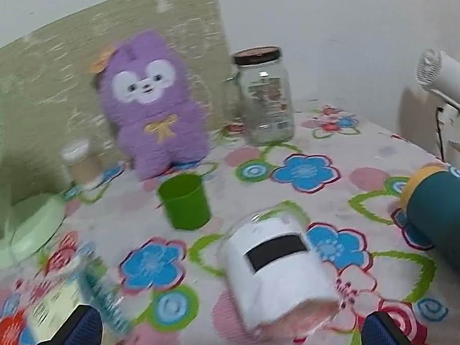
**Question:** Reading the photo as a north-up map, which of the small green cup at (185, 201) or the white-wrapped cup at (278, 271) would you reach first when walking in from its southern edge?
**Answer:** the white-wrapped cup

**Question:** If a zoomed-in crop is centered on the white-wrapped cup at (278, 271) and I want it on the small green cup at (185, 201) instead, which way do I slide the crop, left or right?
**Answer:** left

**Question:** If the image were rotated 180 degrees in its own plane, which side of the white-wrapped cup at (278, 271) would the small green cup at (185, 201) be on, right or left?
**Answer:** right

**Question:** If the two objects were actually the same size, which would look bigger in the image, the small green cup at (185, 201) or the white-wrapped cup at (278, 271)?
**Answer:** the white-wrapped cup

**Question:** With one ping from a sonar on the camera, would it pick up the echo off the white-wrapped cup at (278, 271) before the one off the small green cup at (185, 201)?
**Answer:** yes

